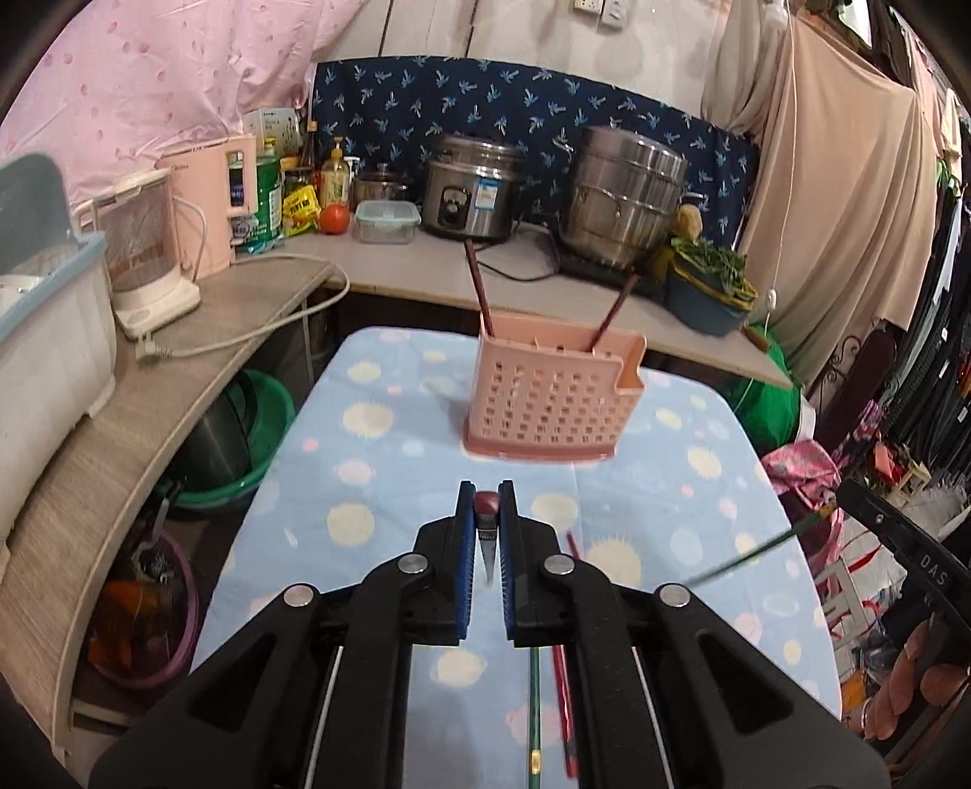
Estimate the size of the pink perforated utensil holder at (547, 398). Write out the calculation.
Physical size: about 15.7 cm
Edges: (546, 460), (567, 322)
Size in the image = sqrt((567 - 546)^2 + (460 - 322)^2) = 140 px
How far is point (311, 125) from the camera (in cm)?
75.7
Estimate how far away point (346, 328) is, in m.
0.798
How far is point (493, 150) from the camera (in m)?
0.734
